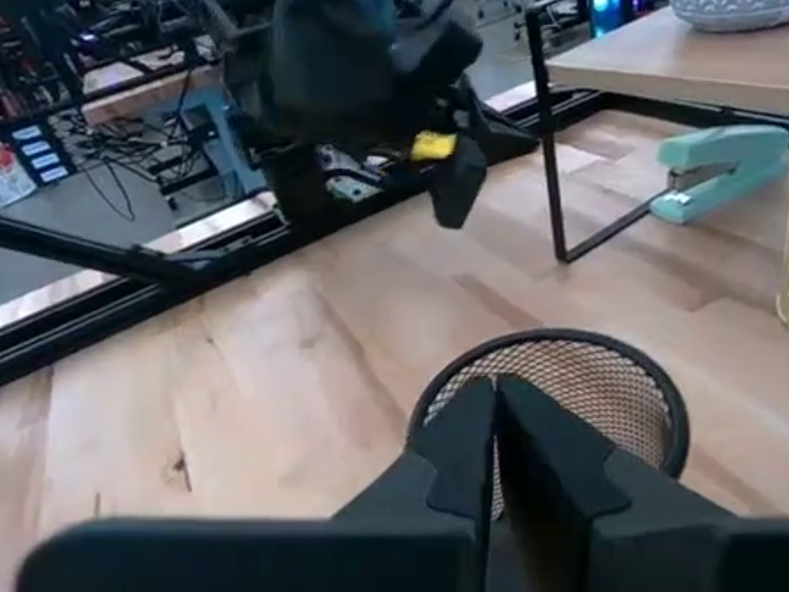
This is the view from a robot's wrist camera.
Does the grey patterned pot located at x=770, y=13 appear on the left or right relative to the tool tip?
right

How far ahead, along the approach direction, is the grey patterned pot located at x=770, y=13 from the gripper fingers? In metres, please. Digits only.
0.249

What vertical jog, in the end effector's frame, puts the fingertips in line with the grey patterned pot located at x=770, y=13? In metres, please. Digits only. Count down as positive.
-0.095

